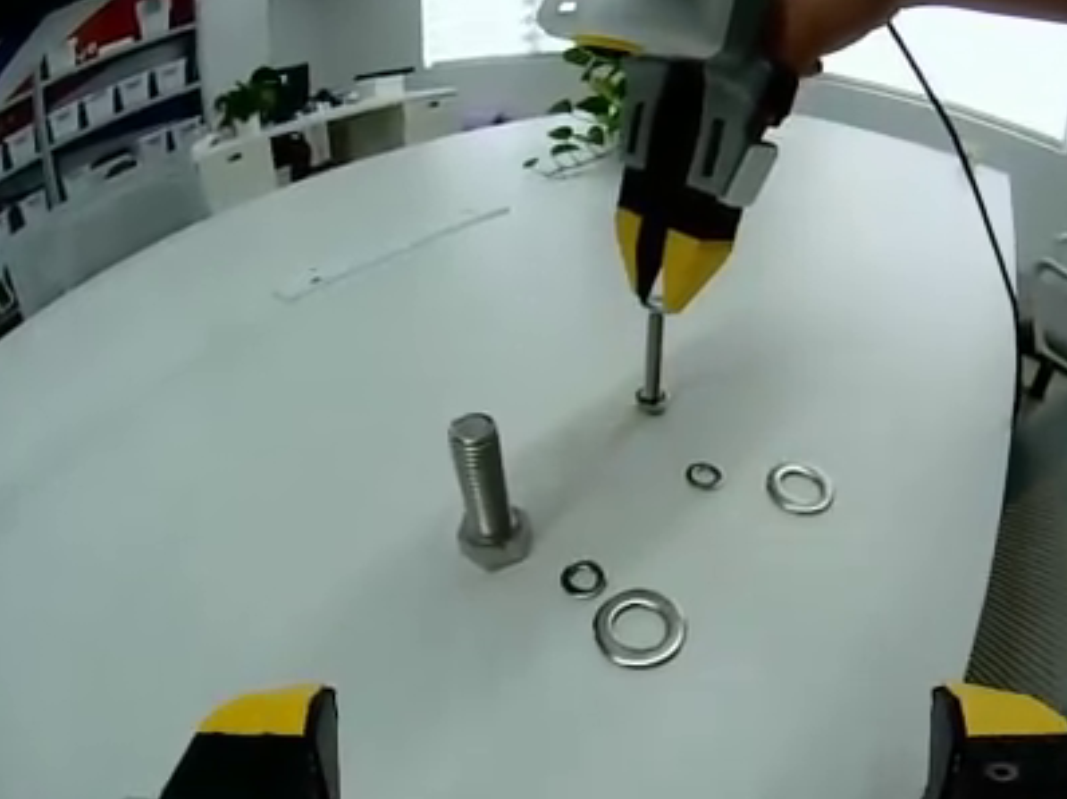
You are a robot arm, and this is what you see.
Input: If the picture were flipped upside down, would the small bolt at (655, 363) be below the large bolt at (486, 497)?
Output: yes
Input: Treated as a south-up map, would the small bolt at (655, 363) lie to the south of the small washer at (583, 577)?
Output: yes
